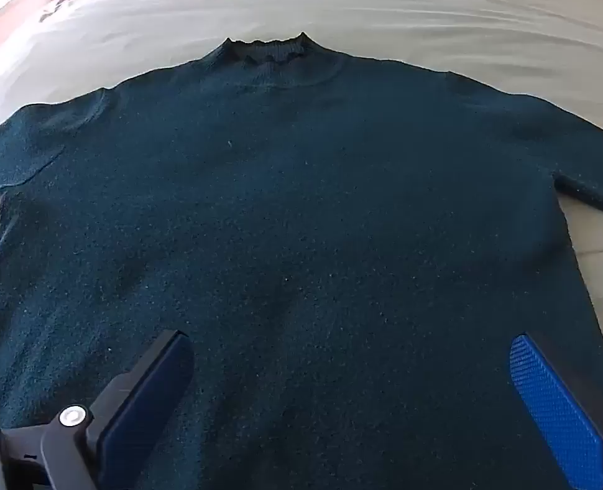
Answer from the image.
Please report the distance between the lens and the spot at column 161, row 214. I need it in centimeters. about 28.8 centimeters
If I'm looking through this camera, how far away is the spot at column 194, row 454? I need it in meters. about 0.191 meters
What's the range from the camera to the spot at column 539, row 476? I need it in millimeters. about 162 millimeters
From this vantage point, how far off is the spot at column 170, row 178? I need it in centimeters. about 31.1 centimeters
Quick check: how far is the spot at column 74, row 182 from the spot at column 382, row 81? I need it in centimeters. about 33.0 centimeters
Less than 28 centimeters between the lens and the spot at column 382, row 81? no
